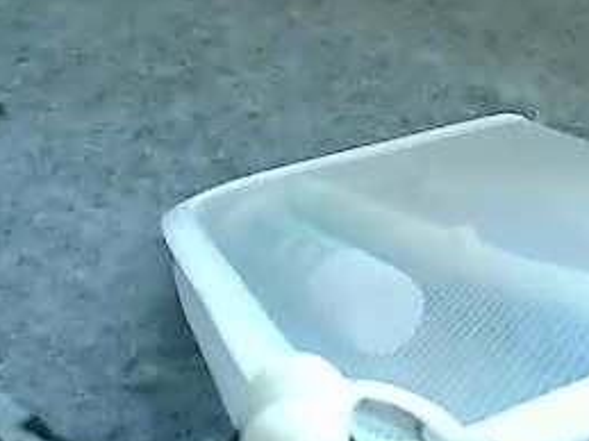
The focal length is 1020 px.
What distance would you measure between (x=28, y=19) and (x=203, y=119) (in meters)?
0.094

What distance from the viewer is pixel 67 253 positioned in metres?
0.320

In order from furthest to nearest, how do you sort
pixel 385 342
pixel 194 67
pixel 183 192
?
pixel 194 67
pixel 183 192
pixel 385 342

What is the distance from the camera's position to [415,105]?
37.8 centimetres

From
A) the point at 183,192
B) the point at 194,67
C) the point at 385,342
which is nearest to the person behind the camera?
the point at 385,342

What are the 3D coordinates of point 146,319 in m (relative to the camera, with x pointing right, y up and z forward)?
(-0.043, -0.029, 0.301)

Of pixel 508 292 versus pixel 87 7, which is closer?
pixel 508 292

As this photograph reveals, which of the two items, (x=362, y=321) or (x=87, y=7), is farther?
(x=87, y=7)

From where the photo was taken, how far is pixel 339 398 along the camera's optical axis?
0.103 metres

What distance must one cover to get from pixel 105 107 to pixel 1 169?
0.046m

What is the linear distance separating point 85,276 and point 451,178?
0.407 feet

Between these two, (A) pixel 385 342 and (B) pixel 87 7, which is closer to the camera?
(A) pixel 385 342

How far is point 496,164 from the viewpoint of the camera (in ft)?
1.149

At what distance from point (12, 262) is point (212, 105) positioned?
9.8 cm

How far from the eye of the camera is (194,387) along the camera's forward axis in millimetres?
282

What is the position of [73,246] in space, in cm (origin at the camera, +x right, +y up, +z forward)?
(-6.8, -0.8, 32.3)

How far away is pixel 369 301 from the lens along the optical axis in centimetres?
27.9

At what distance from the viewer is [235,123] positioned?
0.369m

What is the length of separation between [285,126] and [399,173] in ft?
0.157

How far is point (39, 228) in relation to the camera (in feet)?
1.079

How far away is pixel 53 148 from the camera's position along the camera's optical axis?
357mm

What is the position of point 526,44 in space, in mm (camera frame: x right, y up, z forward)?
(92, 70, 408)

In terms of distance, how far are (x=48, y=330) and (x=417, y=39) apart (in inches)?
7.62
